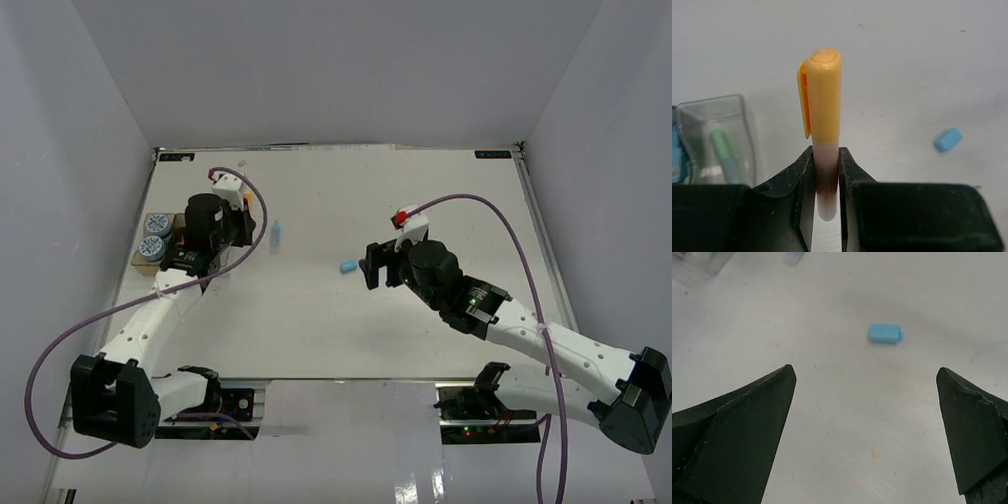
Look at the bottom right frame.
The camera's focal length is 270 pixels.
Question: Determine whether the blue cap near (884,333) is positioned to the right of the gripper in the frame. Yes or no?
Answer: yes

Question: Would the hand remain short of the blue cap near (884,333) following a 3 inches forward move along its axis? Yes or no?
Answer: yes

